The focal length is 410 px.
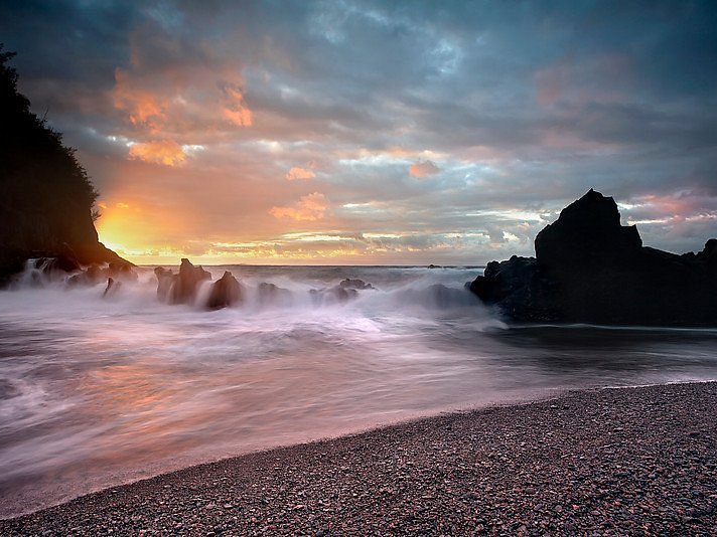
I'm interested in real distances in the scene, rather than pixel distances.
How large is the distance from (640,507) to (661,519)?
18 cm

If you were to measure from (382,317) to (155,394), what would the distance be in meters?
16.9

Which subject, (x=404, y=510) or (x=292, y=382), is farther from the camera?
(x=292, y=382)

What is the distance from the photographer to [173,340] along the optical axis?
1705cm

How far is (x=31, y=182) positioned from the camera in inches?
1690

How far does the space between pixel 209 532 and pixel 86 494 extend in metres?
2.20

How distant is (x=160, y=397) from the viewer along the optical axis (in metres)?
9.22

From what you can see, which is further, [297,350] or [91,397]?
[297,350]

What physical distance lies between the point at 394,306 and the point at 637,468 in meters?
23.9

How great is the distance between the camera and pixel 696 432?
18.2 ft

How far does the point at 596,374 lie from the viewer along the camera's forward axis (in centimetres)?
1091

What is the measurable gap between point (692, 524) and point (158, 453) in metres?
6.29

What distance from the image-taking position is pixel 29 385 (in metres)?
10.3

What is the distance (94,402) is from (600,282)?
23.7m

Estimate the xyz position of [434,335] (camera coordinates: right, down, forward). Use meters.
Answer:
(3.55, 3.15, 19.24)

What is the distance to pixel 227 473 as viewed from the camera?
4916 millimetres

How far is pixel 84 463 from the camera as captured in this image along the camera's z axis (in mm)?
5779

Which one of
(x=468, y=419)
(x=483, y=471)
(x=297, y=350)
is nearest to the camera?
(x=483, y=471)

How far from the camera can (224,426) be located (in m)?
7.10

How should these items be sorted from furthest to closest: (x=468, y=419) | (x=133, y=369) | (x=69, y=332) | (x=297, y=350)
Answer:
1. (x=69, y=332)
2. (x=297, y=350)
3. (x=133, y=369)
4. (x=468, y=419)

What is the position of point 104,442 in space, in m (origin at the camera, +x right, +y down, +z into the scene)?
(-4.05, 2.79, 6.51)

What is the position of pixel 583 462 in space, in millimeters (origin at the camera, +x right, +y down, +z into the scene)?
(2534, 2188, 4648)

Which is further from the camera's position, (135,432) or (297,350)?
(297,350)
